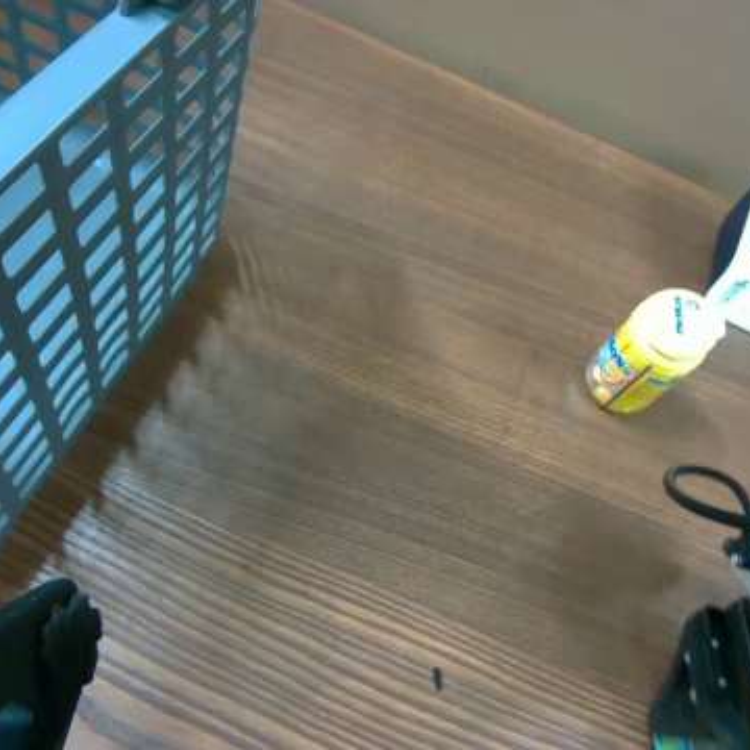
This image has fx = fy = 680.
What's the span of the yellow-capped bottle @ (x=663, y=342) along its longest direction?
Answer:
Around 0.109m
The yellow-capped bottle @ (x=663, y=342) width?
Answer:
Around 0.052m
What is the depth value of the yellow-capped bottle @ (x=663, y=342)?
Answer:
Around 0.446m
